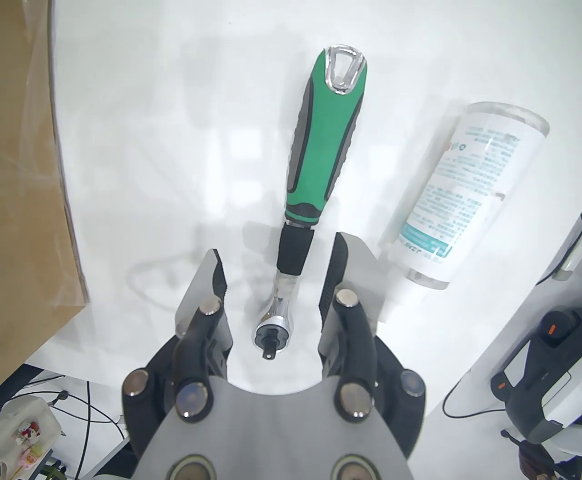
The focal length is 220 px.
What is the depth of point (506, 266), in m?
0.161
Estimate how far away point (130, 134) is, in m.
0.135
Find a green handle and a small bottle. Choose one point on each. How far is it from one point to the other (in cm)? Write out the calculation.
Green handle: pixel (332, 100), depth ≈ 10.1 cm
Small bottle: pixel (492, 147), depth ≈ 9.8 cm
Gap in the image plane ≈ 7.8 cm
Depth gap = 10.1 − 9.8 = 0.3 cm
Straight-line distance = √(gap in the image plane² + depth gap²) = √(7.8² + 0.3²) = 7.8 cm
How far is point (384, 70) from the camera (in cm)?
11.5
